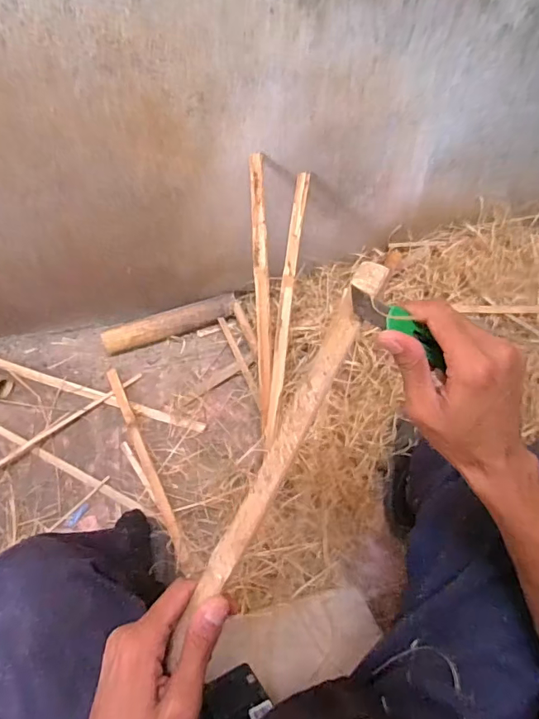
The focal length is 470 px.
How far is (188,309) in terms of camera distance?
1.177 meters

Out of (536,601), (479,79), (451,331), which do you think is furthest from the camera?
(479,79)

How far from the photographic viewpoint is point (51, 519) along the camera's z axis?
3.269 ft

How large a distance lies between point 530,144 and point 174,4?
759 mm

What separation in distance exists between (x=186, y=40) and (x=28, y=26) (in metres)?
0.213

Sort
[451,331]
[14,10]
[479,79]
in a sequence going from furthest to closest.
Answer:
1. [479,79]
2. [14,10]
3. [451,331]

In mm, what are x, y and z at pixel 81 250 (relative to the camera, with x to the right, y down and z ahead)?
(-399, -231, 1008)

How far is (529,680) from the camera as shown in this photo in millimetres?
459

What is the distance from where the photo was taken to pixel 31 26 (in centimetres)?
64.6

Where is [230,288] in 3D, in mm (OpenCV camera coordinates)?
(-101, -183, 1227)

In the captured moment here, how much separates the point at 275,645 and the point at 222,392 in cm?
53.9

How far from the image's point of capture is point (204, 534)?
951mm

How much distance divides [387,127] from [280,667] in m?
0.939

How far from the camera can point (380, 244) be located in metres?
1.151

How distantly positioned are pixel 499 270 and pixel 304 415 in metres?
0.958

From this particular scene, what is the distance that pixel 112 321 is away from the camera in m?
1.238

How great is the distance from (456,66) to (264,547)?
3.002 feet

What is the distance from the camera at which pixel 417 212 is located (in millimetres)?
1093

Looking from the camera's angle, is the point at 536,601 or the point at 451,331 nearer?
the point at 451,331

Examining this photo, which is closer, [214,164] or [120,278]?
[214,164]

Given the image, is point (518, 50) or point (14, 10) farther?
point (518, 50)

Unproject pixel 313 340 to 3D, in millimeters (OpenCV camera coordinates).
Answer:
(104, -46, 1119)

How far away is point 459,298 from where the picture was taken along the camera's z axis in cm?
109.9
